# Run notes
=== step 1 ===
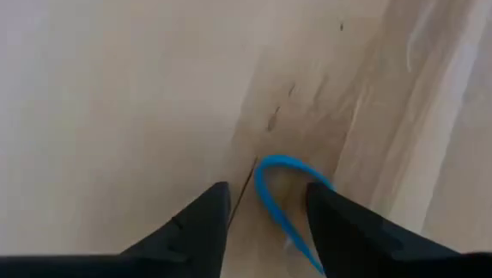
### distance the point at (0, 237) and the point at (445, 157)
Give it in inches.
6.1 inches

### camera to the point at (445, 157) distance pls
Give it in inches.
4.0 inches

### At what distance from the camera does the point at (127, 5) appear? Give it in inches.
3.5 inches

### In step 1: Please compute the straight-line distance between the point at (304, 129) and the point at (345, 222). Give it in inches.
1.4 inches

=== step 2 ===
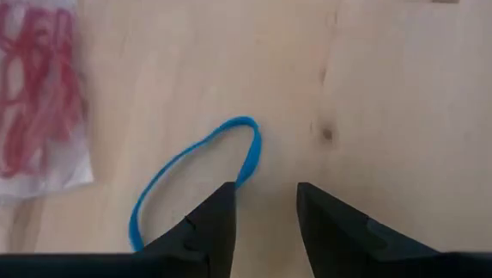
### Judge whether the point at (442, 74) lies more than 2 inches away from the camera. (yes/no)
Yes

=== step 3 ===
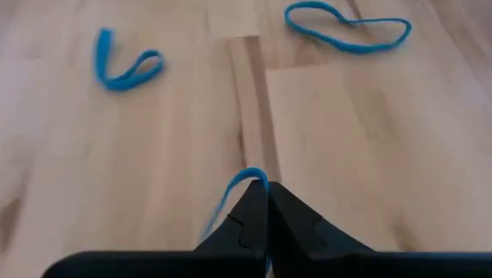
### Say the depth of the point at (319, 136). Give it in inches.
5.8 inches

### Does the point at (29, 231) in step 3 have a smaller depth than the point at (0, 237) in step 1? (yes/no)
No

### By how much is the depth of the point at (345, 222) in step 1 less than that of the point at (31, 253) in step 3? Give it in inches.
2.0 inches

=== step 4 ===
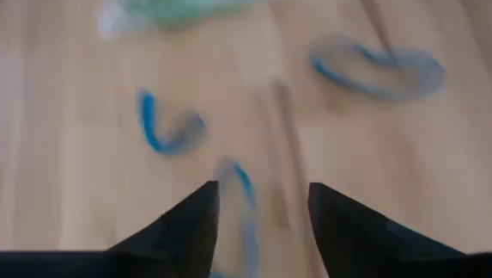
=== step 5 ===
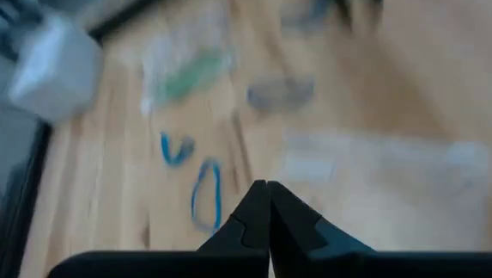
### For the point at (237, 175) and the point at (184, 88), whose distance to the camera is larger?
The point at (184, 88)

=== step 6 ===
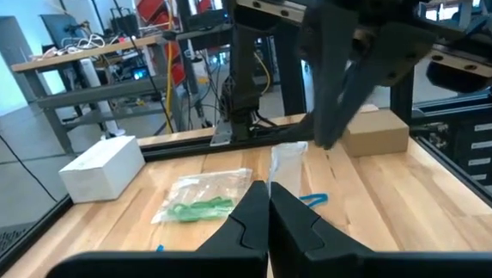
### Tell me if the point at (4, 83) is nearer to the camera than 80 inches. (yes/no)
No

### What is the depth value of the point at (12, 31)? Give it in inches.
183.8 inches

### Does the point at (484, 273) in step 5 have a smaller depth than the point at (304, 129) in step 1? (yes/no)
Yes

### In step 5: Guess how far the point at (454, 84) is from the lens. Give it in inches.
9.4 inches

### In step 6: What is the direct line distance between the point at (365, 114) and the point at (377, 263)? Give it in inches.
24.7 inches

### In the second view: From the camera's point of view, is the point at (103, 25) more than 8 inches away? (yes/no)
No

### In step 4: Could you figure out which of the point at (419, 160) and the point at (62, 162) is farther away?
The point at (62, 162)

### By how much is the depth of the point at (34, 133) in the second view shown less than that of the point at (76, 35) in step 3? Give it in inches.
2.1 inches

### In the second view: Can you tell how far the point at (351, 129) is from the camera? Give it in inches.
4.4 inches

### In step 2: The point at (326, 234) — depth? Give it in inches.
3.1 inches

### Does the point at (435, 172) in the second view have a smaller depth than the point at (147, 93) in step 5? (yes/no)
Yes

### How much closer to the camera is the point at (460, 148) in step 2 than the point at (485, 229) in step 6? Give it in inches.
9.6 inches

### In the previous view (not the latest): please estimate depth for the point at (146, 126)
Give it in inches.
15.6 inches

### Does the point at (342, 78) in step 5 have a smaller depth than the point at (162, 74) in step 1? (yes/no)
No

